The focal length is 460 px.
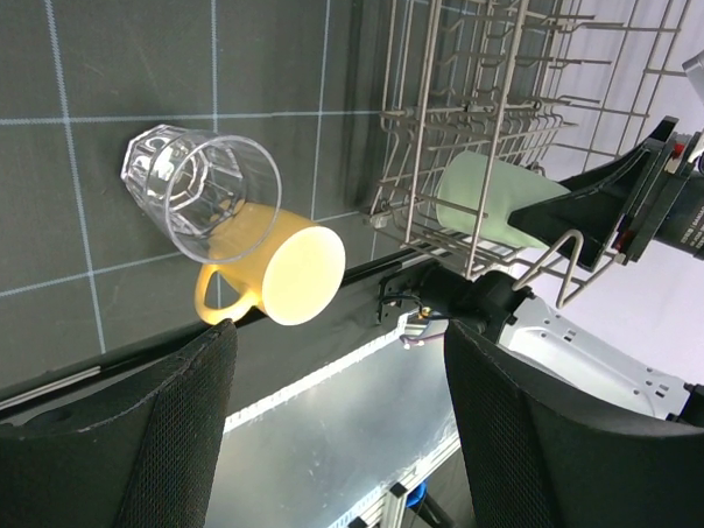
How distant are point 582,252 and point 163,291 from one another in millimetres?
341

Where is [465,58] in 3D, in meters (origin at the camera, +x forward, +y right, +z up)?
(0.553, 0.137, 0.247)

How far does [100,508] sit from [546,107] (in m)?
0.772

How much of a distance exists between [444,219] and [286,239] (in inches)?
7.64

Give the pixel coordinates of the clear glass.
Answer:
(197, 194)

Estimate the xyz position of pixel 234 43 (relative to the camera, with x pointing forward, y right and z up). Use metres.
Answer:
(0.345, -0.088, 0.166)

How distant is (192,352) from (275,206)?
21.5 cm

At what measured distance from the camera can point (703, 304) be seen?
0.688 meters

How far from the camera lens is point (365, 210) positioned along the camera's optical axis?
526mm

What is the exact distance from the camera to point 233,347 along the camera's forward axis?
14.2 cm

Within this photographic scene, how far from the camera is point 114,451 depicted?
6.9 cm

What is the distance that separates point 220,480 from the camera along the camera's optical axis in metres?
0.513

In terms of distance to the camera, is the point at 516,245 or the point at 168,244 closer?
the point at 168,244

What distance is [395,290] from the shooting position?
62.1 cm

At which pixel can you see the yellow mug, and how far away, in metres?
(283, 270), 0.327 metres

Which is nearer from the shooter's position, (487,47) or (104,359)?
(104,359)

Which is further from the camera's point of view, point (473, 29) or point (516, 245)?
point (473, 29)

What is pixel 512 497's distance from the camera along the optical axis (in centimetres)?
8.9

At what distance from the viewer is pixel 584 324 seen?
0.820 metres
